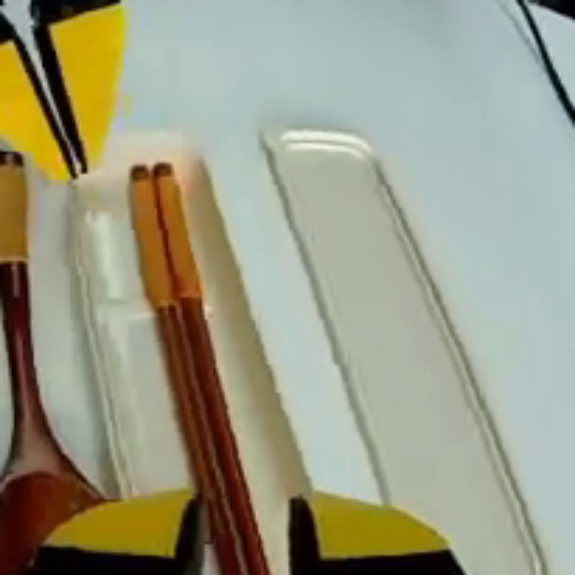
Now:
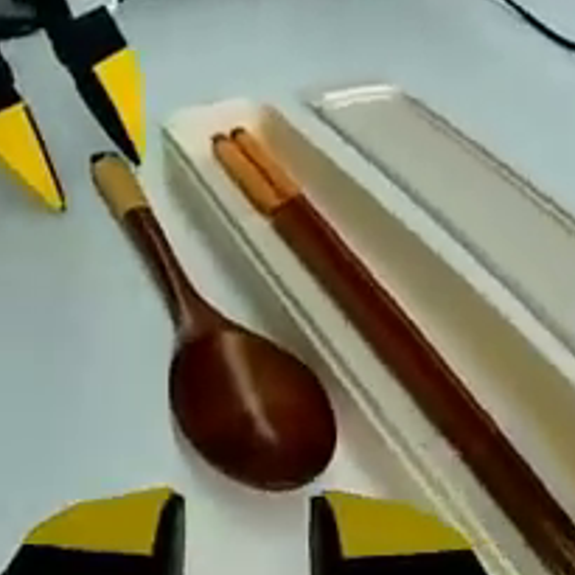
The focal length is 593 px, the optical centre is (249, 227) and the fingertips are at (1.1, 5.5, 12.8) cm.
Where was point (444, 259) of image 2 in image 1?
[297, 437]
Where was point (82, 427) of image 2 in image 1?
out of view
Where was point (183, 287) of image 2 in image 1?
[30, 393]
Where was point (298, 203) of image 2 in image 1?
[190, 304]
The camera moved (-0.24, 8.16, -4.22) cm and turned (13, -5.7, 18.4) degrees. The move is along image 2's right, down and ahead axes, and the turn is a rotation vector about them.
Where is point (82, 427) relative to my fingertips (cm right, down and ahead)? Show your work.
Match in image 1: out of view, so can't triangulate
Estimated depth ≈ 15.5 cm
Right of the camera ≈ -4.7 cm
Down from the camera ≈ 5.6 cm
Offset = (right, down, depth) − fingertips = (-4.7, 5.6, 15.5) − (1.1, 5.5, 12.8) = (-5.8, 0.1, 2.7) cm
Between the fingers? no
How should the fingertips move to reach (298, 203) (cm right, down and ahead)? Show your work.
Match in image 1: (190, 304)
Lens distortion: small
Corrected for the turn = (190, 304) rotated by (-13, 5.7, -18.4) degrees = (298, 451)
Shift in y = 451 − 203 = 248 px
Pixels from centre = 451 − 227 = 224 px
Depth = (focal length × move down − pixels from centre × move ahead) / shift = (593 × 8.16 − 224 × (-4.22)) / 248 = (4838.88 − (-945.28)) / 248 = 5784.16 / 248 = 23.3 cm
Right of the camera = (x − centre x) × depth / focal length = (298 − 249) × 23.3 / 593 = 1.9 cm
Down from the camera = (y − centre y) × depth / focal length = (203 − 227) × 23.3 / 593 = -0.9 cm
Offset = (right, down, depth) − fingertips = (1.9, -0.9, 23.3) − (1.1, 5.5, 12.8) = (0.8, -6.4, 10.5) cm
Between the fingers? no
